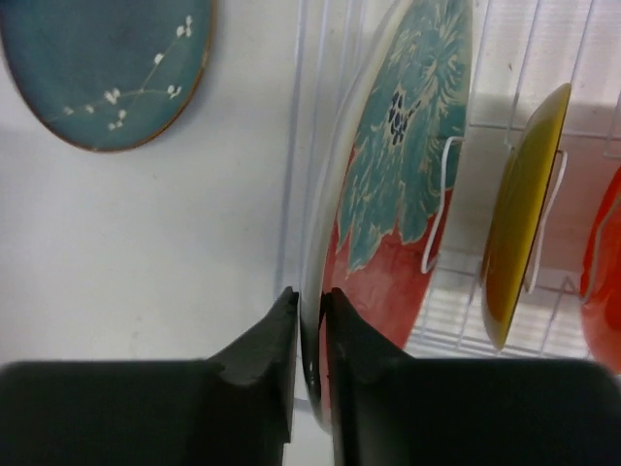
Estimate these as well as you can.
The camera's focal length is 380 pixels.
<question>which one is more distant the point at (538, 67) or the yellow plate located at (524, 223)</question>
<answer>the point at (538, 67)</answer>
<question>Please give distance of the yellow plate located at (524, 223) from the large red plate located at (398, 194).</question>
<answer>6.9 centimetres</answer>
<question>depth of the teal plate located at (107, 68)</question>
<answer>31.4 centimetres</answer>
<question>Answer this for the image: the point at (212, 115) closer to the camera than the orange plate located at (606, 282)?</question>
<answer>nope</answer>
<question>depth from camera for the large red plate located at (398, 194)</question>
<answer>20.8 centimetres</answer>
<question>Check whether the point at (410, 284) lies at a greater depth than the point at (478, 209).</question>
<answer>nope</answer>
